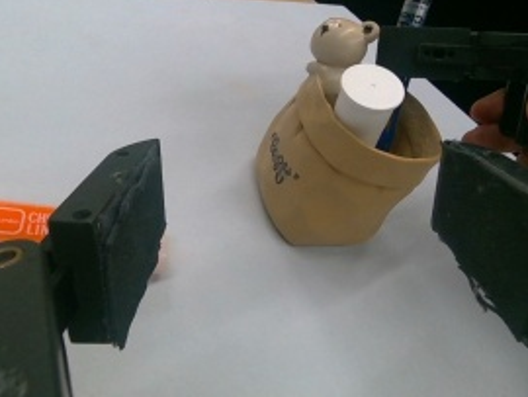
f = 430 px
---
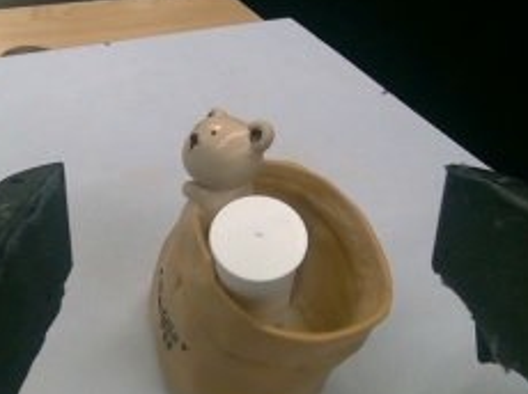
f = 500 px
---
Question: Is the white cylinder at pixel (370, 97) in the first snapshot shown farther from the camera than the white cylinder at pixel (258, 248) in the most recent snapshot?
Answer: yes

